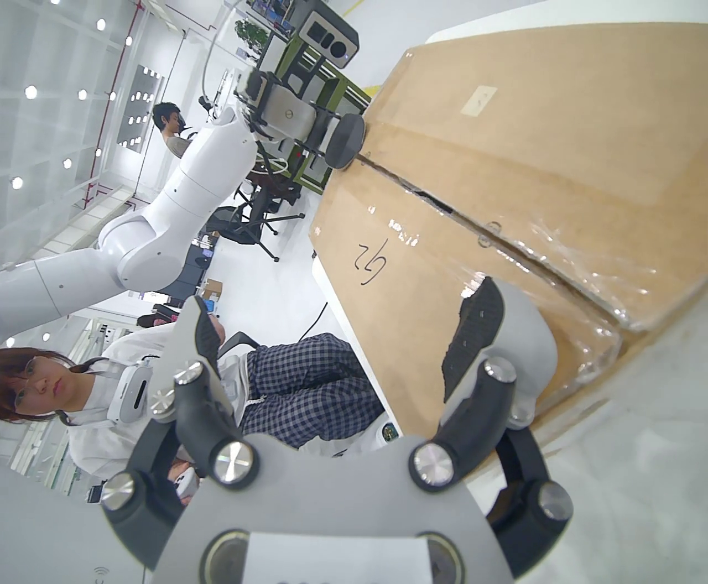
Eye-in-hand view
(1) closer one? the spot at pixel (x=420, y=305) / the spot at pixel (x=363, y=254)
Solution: the spot at pixel (x=420, y=305)
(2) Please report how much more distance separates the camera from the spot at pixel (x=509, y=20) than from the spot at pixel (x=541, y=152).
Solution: about 22.9 centimetres
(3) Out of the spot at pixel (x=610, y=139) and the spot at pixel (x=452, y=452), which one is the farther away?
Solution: the spot at pixel (x=610, y=139)
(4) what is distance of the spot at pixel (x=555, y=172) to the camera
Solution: about 12.0 centimetres
